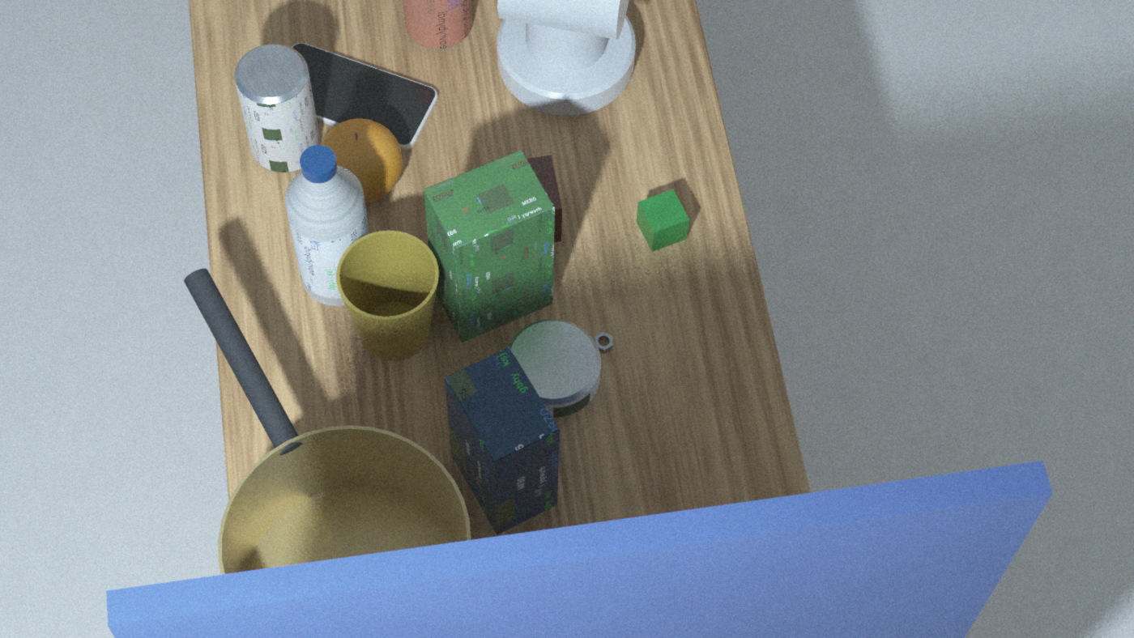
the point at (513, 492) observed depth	1.60 m
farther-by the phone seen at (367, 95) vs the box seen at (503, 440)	0.33 m
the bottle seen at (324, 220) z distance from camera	1.64 m
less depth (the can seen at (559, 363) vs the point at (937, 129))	the can seen at (559, 363)
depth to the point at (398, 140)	1.84 m
